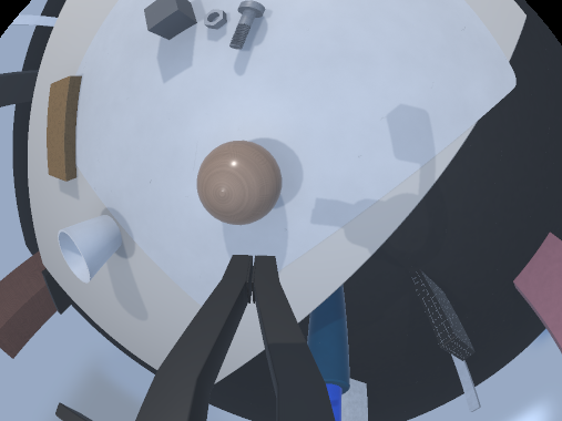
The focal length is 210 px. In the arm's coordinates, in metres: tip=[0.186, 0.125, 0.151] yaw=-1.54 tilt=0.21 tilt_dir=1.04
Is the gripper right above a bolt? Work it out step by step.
Bolt: pixel (246, 21)
Going straight down, the gripper lands at: (284, 203)
Offset right in the picture ~ -0.035 m
Offset up in the picture ~ 0.170 m
Picture right, in the arm's axes = (cos(yaw), sin(yaw)) = (cos(-1.54), sin(-1.54)) = (0.031, -1.000)
Picture up, in the arm's axes = (-sin(yaw), cos(yaw)) = (1.000, 0.031)
Move = offset right * picture right + offset up * picture up = -0.035 * (0.031, -1.000) + 0.170 * (1.000, 0.031) = (0.169, 0.040) m
New position = tip + move = (0.186, 0.125) + (0.169, 0.040) = (0.355, 0.165) m
Distance to move = sqrt(0.169**2 + 0.040**2) = 0.174 m
Lined up (within 0.02 m)? 0.174 >= 0.02, so no
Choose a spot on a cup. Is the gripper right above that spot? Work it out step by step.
Cup: pixel (91, 245)
Going straight down, the gripper lands at: (284, 203)
Offset right in the picture ~ -0.235 m
Offset up in the picture ~ -0.044 m
Picture right, in the arm's axes = (cos(yaw), sin(yaw)) = (cos(-1.54), sin(-1.54)) = (0.031, -1.000)
Picture up, in the arm's axes = (-sin(yaw), cos(yaw)) = (1.000, 0.031)
Move = offset right * picture right + offset up * picture up = -0.235 * (0.031, -1.000) + (-0.044) * (1.000, 0.031) = (-0.051, 0.234) m
New position = tip + move = (0.186, 0.125) + (-0.051, 0.234) = (0.135, 0.359) m
Distance to move = sqrt((-0.051)**2 + 0.234**2) = 0.239 m
Lined up (within 0.02 m)? 0.239 >= 0.02, so no
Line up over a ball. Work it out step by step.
Ball: pixel (238, 182)
Going straight down, the gripper lands at: (284, 203)
Offset right in the picture ~ -0.021 m
Offset up in the picture ~ 0.034 m
Picture right, in the arm's axes = (cos(yaw), sin(yaw)) = (cos(-1.54), sin(-1.54)) = (0.031, -1.000)
Picture up, in the arm's axes = (-sin(yaw), cos(yaw)) = (1.000, 0.031)
Move = offset right * picture right + offset up * picture up = -0.021 * (0.031, -1.000) + 0.034 * (1.000, 0.031) = (0.033, 0.022) m
New position = tip + move = (0.186, 0.125) + (0.033, 0.022) = (0.219, 0.147) m
Distance to move = sqrt(0.033**2 + 0.022**2) = 0.040 m
Lined up before moving (within 0.02 m)? 0.040 >= 0.02, so no
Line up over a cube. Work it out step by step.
Cube: pixel (175, 24)
Going straight down, the gripper lands at: (284, 203)
Offset right in the picture ~ -0.107 m
Offset up in the picture ~ 0.188 m
Picture right, in the arm's axes = (cos(yaw), sin(yaw)) = (cos(-1.54), sin(-1.54)) = (0.031, -1.000)
Picture up, in the arm's axes = (-sin(yaw), cos(yaw)) = (1.000, 0.031)
Move = offset right * picture right + offset up * picture up = -0.107 * (0.031, -1.000) + 0.188 * (1.000, 0.031) = (0.185, 0.113) m
New position = tip + move = (0.186, 0.125) + (0.185, 0.113) = (0.371, 0.238) m
Distance to move = sqrt(0.185**2 + 0.113**2) = 0.217 m
Lined up before moving (within 0.02 m)? 0.217 >= 0.02, so no
